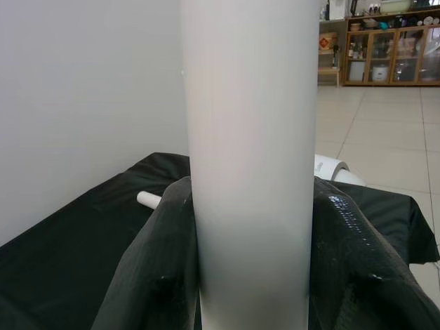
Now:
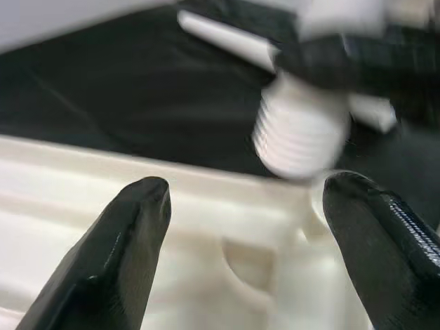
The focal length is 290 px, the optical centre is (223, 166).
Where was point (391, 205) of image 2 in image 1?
on the gripper
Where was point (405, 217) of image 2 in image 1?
on the gripper
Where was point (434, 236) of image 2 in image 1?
on the gripper
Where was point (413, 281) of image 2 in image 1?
on the gripper
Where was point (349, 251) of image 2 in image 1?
on the gripper
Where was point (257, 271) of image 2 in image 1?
out of view
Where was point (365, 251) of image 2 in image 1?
on the gripper
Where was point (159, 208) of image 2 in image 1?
on the gripper
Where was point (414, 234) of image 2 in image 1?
on the gripper
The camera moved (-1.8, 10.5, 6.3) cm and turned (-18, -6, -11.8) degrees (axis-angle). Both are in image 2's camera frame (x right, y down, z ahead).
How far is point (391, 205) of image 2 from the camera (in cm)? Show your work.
In image 1: it moves with the camera, so can't triangulate
Depth ~ 7.0 cm
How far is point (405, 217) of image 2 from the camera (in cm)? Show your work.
In image 1: it moves with the camera, so can't triangulate
Depth ~ 6.6 cm
